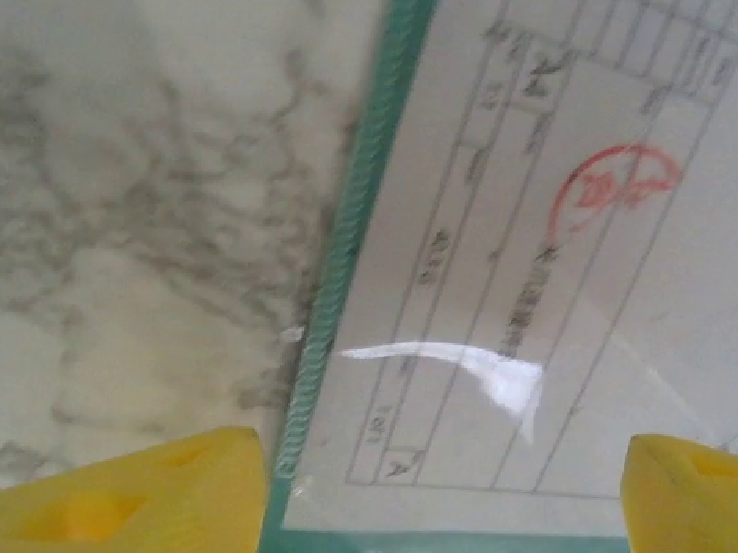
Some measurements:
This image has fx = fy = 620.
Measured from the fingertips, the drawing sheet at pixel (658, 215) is 5.5 centimeters away.
